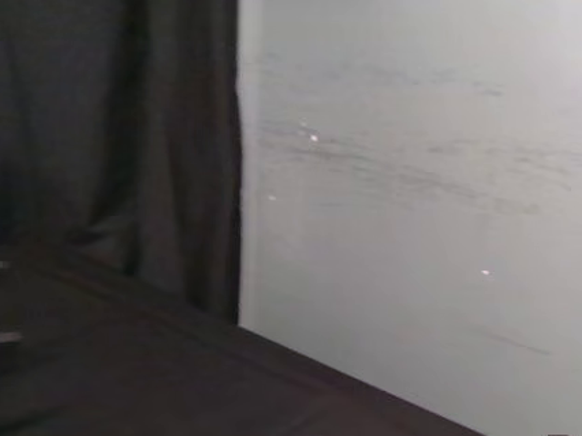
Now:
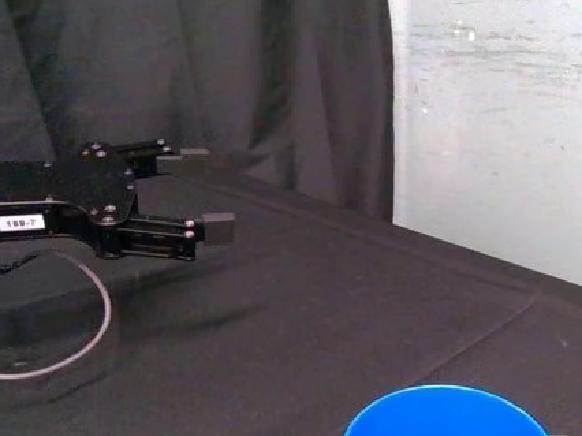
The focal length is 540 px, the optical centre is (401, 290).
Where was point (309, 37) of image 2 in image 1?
[158, 124]
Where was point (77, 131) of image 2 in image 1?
out of view
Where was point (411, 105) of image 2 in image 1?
[260, 193]
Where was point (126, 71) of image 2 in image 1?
out of view
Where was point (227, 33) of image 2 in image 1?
[69, 115]
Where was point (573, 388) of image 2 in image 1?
out of view
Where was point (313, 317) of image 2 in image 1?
[110, 422]
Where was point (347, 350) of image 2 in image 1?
out of view
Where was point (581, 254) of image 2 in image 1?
[407, 340]
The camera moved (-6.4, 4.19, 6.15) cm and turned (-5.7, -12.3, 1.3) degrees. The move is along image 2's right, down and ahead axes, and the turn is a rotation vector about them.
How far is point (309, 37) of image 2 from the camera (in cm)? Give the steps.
Same point in image 1: (158, 124)
Lens distortion: small
Corrected for the turn = (158, 124) rotated by (5.7, 12.3, -1.3) degrees = (277, 81)
Parallax in y = 81 - 37 = 44 px
Pixels from centre = 81 - 290 = -209 px
Depth = (focal length * move down - pixels from centre * move ahead) / parallax = (540 * 4.19 - (-209) * 6.15) / 44 = (2262.6 - (-1285.35)) / 44 = 3547.95 / 44 = 80.6 cm
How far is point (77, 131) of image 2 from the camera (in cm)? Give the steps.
Same point in image 1: out of view, so can't triangulate
Depth ≈ 68.2 cm
